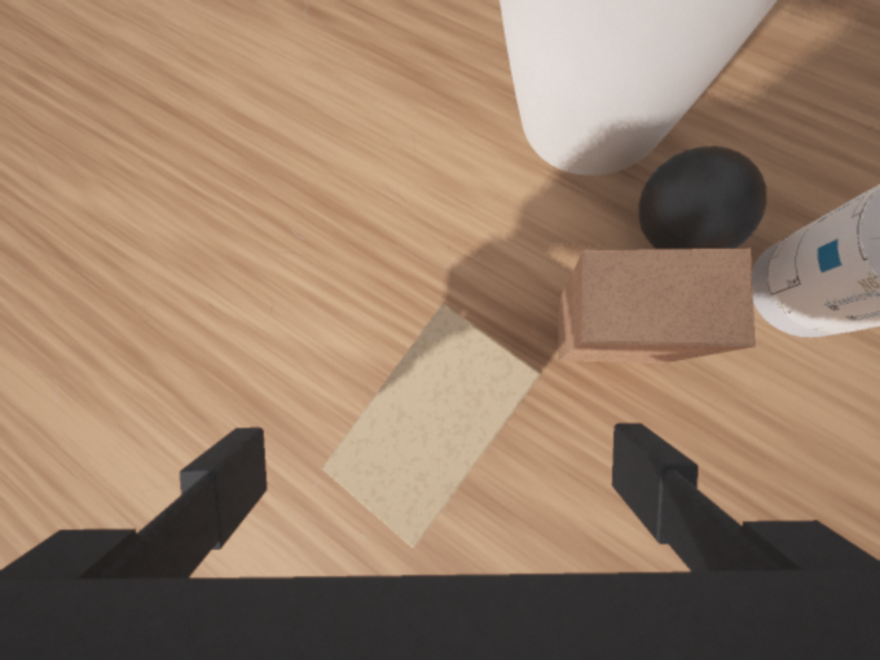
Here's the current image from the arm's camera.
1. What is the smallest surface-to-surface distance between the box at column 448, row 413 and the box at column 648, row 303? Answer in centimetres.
1.3
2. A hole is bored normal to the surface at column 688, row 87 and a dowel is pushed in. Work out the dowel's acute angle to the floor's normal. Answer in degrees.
85
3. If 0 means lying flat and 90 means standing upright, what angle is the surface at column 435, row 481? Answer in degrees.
0
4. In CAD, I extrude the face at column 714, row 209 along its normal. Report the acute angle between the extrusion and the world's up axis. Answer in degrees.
26
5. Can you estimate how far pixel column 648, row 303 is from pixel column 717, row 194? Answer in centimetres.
7.0
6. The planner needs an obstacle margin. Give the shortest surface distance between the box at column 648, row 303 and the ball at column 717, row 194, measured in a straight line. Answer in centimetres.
1.5
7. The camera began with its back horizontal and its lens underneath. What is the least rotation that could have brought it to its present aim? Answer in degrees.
12
